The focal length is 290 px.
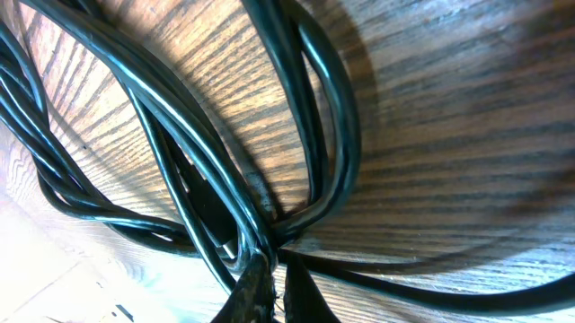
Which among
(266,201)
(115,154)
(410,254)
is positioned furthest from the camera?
(115,154)

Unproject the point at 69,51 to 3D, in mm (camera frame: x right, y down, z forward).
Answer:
(-80, -40, 107)

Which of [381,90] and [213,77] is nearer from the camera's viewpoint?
[381,90]

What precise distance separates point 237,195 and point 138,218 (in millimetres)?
93

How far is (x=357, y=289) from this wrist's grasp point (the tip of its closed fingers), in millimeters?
25

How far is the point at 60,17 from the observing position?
0.262 ft

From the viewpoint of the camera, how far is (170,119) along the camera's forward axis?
0.08m

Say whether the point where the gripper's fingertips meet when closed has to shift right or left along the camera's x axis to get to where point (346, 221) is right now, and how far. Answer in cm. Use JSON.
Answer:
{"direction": "right", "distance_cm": 1.7}

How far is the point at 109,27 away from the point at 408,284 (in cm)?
10.9

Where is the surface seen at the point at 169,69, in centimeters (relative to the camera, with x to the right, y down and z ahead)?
(-3.1, -2.5, 7.9)

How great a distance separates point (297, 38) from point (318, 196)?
0.126 ft

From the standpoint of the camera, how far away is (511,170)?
0.161ft

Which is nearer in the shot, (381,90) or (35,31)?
(381,90)

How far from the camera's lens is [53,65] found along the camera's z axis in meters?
0.12

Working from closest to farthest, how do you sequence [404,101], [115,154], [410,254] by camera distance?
1. [404,101]
2. [410,254]
3. [115,154]

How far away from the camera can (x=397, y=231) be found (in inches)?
2.82

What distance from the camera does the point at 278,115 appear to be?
71 mm

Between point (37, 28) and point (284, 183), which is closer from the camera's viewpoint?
point (284, 183)

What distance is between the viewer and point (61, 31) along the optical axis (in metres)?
0.10

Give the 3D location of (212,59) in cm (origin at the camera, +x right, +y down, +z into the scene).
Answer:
(-1.8, -2.5, 7.2)

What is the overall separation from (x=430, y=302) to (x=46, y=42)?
0.16m

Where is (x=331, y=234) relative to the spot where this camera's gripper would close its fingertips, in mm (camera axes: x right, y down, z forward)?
(14, -13, -8)

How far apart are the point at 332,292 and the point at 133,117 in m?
0.10

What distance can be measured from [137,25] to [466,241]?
9.8 cm

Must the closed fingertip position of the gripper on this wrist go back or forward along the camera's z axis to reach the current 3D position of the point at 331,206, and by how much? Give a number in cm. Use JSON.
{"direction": "back", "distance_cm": 2.2}

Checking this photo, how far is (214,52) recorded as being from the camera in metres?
0.07

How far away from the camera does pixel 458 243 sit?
64 millimetres
